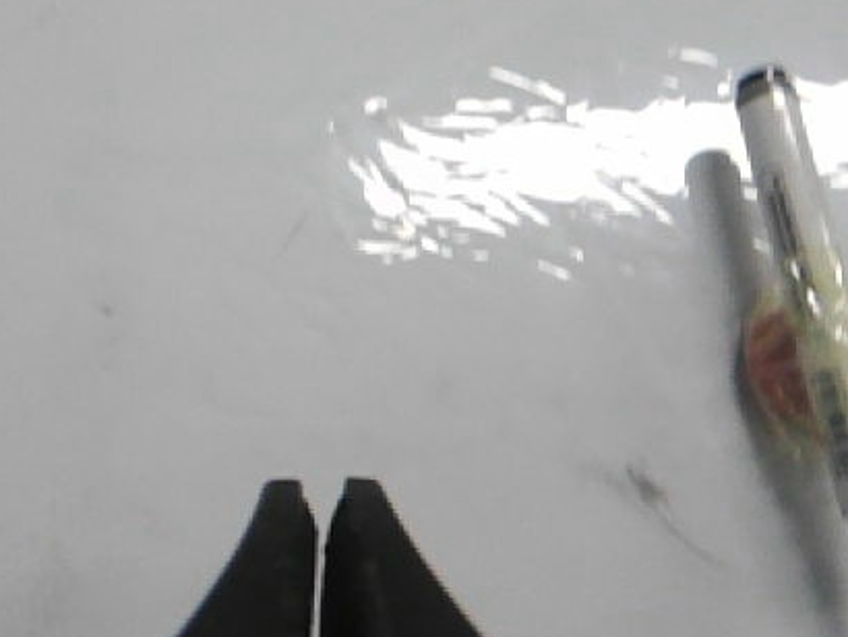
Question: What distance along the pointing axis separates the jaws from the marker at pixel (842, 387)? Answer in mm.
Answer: 112 millimetres.

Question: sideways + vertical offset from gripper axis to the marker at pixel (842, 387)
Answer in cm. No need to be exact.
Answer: Right: 12 centimetres; down: 4 centimetres.

